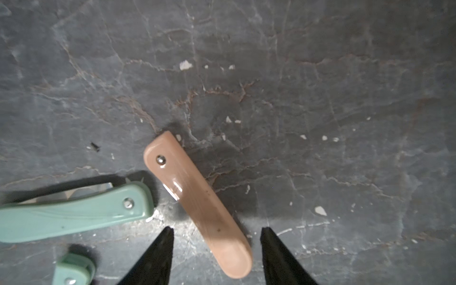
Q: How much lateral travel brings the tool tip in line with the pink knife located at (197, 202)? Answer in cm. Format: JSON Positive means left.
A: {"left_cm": 1.4}
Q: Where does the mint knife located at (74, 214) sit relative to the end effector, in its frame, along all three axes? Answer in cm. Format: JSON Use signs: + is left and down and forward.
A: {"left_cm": 8.6, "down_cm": -1.1, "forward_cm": 0.3}
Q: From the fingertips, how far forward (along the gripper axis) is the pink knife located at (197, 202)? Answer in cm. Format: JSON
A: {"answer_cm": 1.0}
